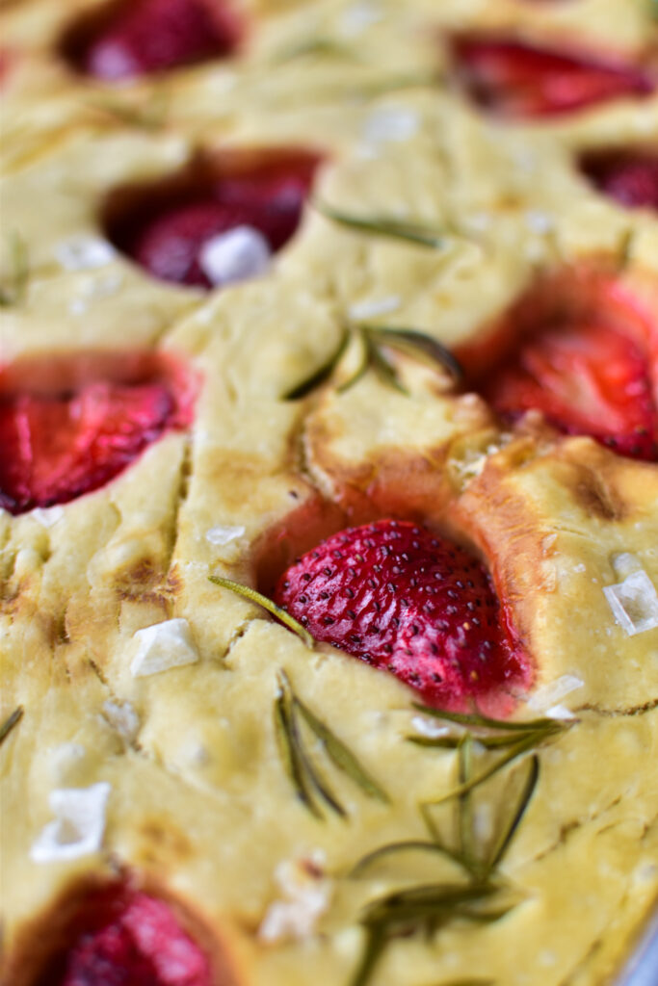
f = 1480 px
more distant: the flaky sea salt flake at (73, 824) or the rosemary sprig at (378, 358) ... the rosemary sprig
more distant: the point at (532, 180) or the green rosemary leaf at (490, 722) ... the point at (532, 180)
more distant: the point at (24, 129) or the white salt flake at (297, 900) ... the point at (24, 129)
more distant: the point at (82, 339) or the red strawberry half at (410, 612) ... the point at (82, 339)
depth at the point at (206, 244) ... 21.5cm
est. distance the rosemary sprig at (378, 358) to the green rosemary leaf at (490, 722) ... 5.8cm
